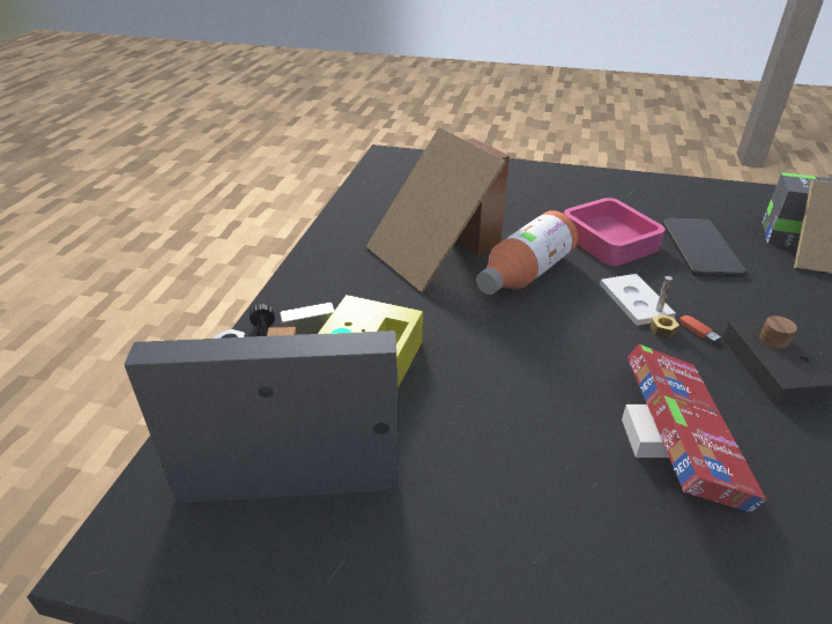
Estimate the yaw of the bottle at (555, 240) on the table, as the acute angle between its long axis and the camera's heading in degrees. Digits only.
41
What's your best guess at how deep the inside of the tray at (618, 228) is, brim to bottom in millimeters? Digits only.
24
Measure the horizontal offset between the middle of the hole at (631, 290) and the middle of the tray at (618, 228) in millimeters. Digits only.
138
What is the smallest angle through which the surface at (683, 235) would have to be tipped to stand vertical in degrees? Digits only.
90
